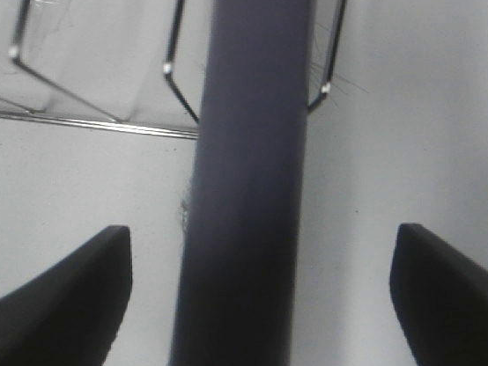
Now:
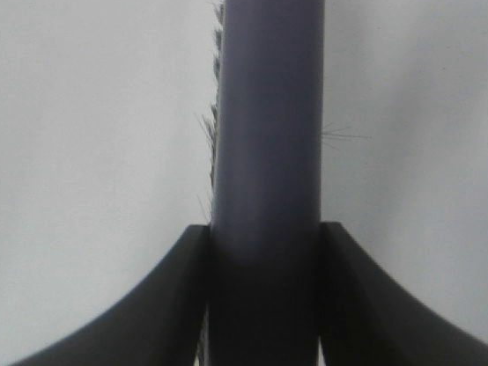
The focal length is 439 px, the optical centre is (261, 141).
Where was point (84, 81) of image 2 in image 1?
out of view
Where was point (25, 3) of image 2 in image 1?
out of view
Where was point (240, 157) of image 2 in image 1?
moved
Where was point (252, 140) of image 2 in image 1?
moved
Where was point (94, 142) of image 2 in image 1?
out of view
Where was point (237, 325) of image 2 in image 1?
moved
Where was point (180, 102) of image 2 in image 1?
out of view
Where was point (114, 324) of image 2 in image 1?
on the gripper
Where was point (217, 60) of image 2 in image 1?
out of view
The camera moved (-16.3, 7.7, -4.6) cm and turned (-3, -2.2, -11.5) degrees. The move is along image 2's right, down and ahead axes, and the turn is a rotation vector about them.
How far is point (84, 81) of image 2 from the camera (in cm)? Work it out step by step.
Match in image 1: out of view, so can't triangulate
Depth by eye ≈ 26.7 cm
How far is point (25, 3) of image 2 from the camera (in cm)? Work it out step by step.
Match in image 1: out of view, so can't triangulate
Depth by eye ≈ 26.6 cm
